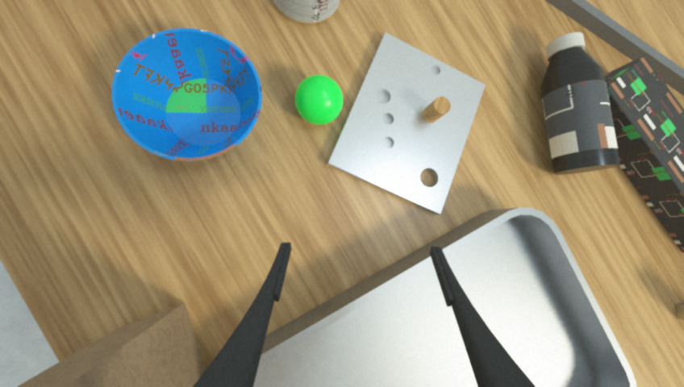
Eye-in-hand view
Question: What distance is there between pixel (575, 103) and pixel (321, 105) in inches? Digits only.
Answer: 9.1

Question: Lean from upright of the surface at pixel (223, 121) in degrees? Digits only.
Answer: 90

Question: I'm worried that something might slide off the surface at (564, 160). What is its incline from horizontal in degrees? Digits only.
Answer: 85

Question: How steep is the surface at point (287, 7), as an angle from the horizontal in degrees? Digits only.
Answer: 90

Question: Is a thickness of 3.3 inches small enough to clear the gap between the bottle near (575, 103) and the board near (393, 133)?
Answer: no

